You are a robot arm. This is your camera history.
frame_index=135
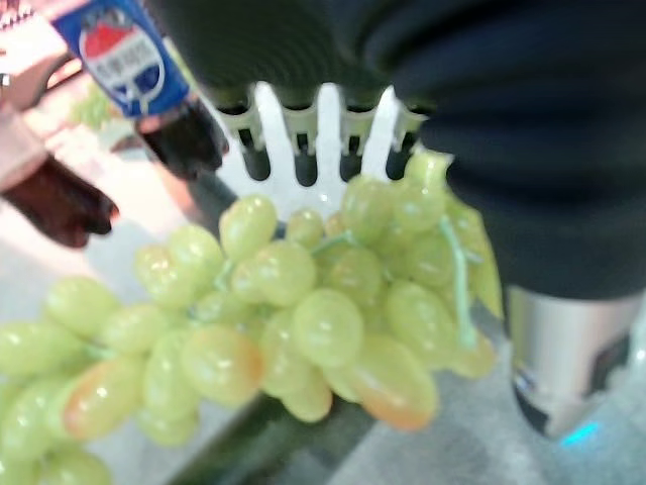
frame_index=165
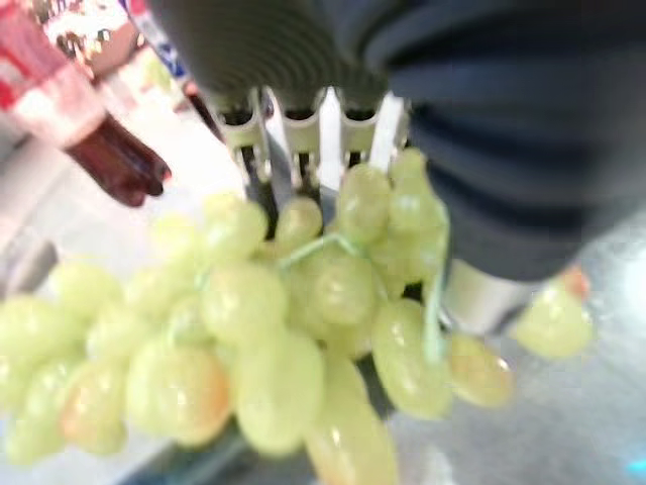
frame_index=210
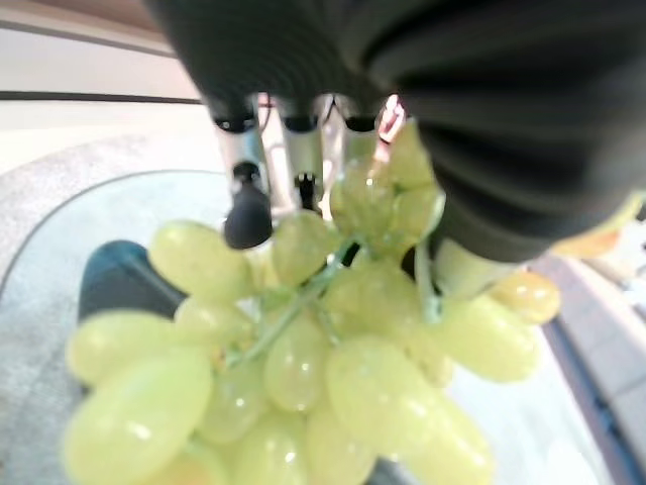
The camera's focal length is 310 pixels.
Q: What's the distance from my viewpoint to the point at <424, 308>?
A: 3.5 inches
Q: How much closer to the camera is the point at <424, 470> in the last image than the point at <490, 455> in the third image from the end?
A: 2.9 inches
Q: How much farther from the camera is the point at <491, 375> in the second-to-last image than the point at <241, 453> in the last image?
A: 1.4 inches
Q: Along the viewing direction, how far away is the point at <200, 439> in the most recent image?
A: 3.6 inches
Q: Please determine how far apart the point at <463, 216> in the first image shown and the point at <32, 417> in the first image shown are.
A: 6.7 inches
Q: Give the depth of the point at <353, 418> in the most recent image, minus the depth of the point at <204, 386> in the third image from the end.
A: -1.1 inches
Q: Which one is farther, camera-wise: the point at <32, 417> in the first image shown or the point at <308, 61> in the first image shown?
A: the point at <32, 417> in the first image shown
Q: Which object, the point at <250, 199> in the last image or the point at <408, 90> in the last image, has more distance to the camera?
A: the point at <250, 199> in the last image
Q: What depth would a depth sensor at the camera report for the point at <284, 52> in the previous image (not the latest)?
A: 2.8 inches
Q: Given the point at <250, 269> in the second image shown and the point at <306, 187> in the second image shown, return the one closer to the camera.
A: the point at <250, 269> in the second image shown
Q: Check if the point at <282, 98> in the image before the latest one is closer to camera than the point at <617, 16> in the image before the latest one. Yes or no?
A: no
